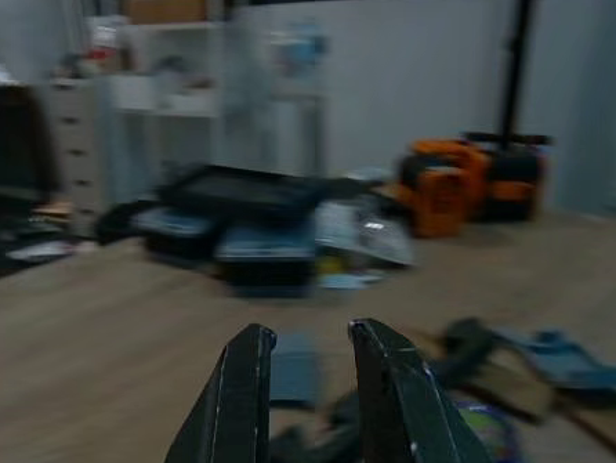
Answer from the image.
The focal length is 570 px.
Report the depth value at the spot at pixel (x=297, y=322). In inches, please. about 19.2 in
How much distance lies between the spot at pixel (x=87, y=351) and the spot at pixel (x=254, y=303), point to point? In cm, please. about 15.4 cm
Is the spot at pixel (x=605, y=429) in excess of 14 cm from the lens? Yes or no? yes
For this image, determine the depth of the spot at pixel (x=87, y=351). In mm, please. about 438 mm
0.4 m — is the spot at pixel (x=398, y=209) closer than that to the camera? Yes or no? no
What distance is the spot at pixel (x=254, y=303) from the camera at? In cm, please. about 52.1 cm
